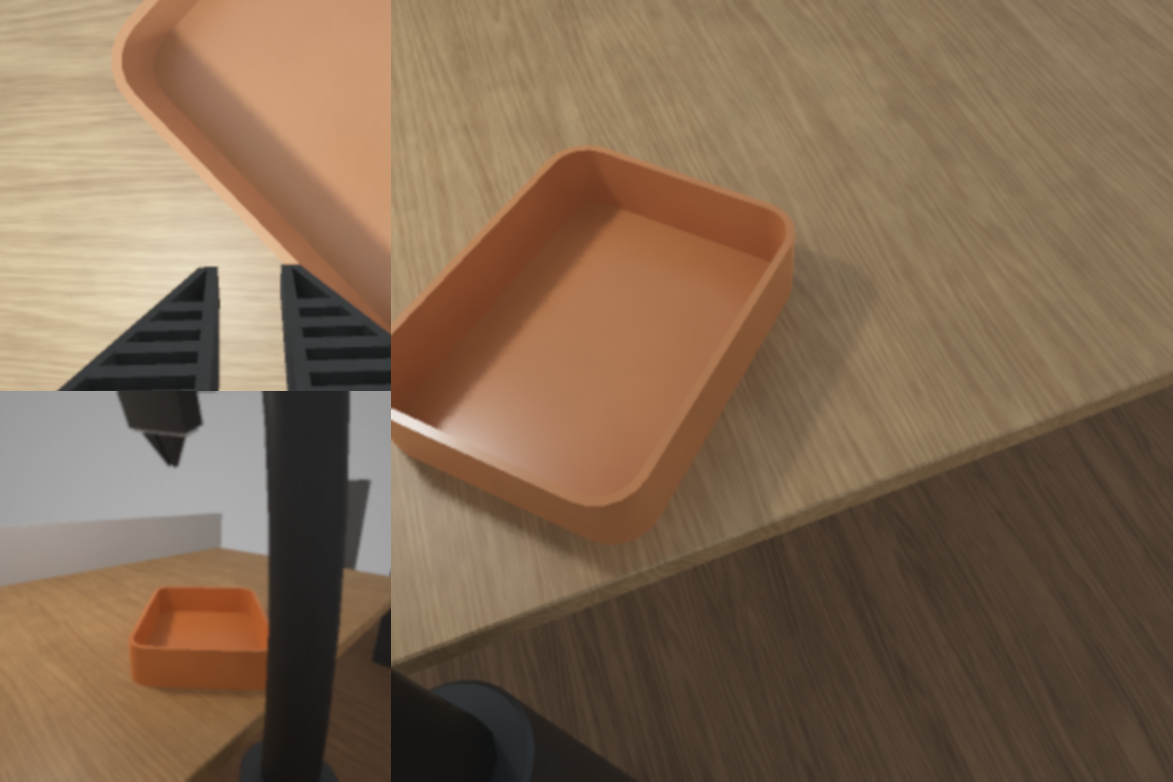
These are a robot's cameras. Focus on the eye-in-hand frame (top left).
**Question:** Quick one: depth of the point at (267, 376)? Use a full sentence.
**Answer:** The distance between the camera and the point at (267, 376) comes out to 43.6 centimetres.

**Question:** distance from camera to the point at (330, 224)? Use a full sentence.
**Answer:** From the viewpoint of this photo, the point at (330, 224) is 40.7 centimetres away.

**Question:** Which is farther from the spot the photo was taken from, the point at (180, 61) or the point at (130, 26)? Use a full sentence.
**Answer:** For the point at (180, 61) versus the point at (130, 26), the deeper object is the point at (180, 61).

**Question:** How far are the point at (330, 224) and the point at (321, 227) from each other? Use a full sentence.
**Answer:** The direct distance between the point at (330, 224) and the point at (321, 227) works out to 0.6 centimetres.

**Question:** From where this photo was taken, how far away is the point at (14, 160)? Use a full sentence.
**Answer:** Judging by eye, the point at (14, 160) is 46.3 centimetres from the camera.

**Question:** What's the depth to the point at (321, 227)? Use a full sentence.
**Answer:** Relative to the camera, the point at (321, 227) sits at a depth of 40.9 centimetres.

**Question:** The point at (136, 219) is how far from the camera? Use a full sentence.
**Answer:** The distance between the lens and the point at (136, 219) is 44.5 centimetres.

